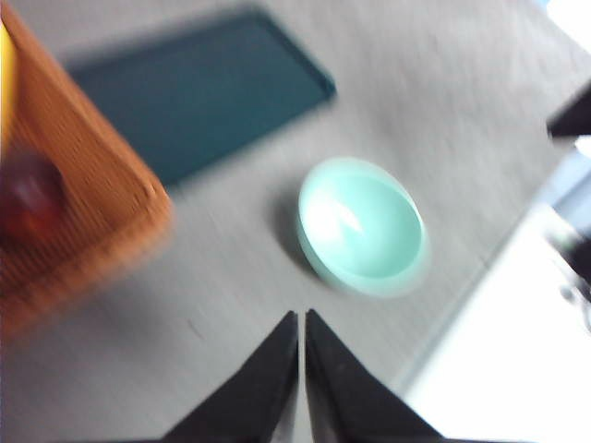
Depth of the dark red ball located at (30,196) from the viewer (meters)? Round it. Just the number.
Answer:
0.28
Could you check if the spot at (560,302) is closer to the camera than 0.7 m? Write 1 for yes and 0 for no.
Answer:
1
How far is the basket located at (102,212) from me, looking through this camera (meters)? Round it. Just the number.
Answer:
0.34
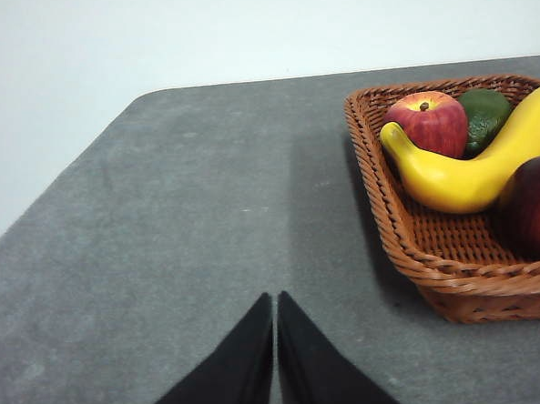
Depth of the dark green avocado-like fruit located at (484,116) from the viewer (meters)? Round it. Just the number.
Answer:
0.36
Could you check if the yellow banana located at (473,164) is closer to the camera than 0.61 m? Write 1 for yes and 0 for no.
Answer:
1
How far is the red apple located at (428,122) from me, looking through this camera (meters)? Round it. Just the number.
Answer:
0.32
